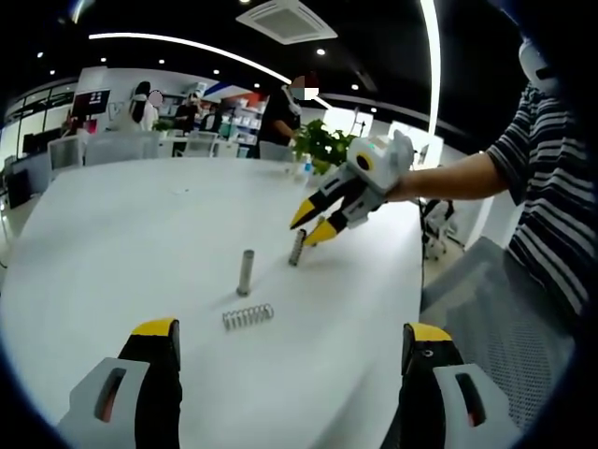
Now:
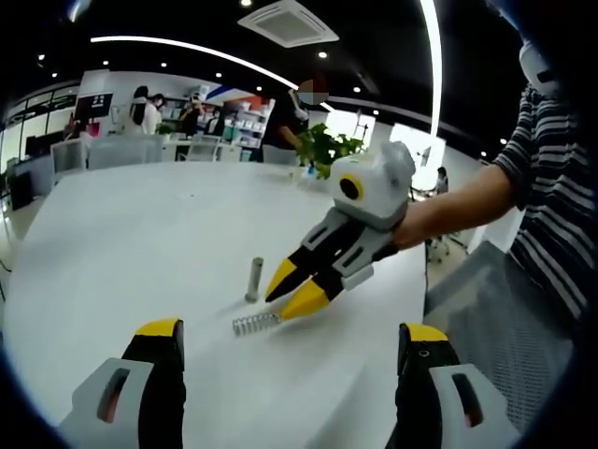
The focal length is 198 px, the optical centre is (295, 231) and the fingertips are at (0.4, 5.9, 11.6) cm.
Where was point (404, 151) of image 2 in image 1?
[406, 139]
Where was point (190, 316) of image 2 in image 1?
[184, 311]
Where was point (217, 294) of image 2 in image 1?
[209, 287]
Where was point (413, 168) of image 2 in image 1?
[412, 157]
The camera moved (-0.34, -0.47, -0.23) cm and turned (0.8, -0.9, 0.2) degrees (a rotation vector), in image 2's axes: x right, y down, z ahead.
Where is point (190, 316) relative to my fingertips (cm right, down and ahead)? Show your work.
Same point in image 1: (184, 311)
Lens distortion: too large to triangulate
Depth ≈ 17.3 cm
Right of the camera ≈ -11.1 cm
Down from the camera ≈ 8.9 cm
Offset = (right, down, depth) − fingertips = (-11.1, 8.9, 17.3) − (0.4, 5.9, 11.6) = (-11.5, 3.0, 5.7) cm
If I closed now, would that point be between the fingertips? no
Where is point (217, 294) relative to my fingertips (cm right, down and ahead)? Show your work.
Same point in image 1: (209, 287)
Lens distortion: small
Corrected for the turn = (209, 287) rotated by (-0.8, 0.9, -0.2) degrees = (213, 290)
Disparity in x = 213 − 217 = -4 px, too small to triangulate
Depth ≈ 21.6 cm
Right of the camera ≈ -9.4 cm
Down from the camera ≈ 7.5 cm
Offset = (right, down, depth) − fingertips = (-9.4, 7.5, 21.6) − (0.4, 5.9, 11.6) = (-9.8, 1.6, 10.0) cm
If I closed now, would that point be between the fingertips? no
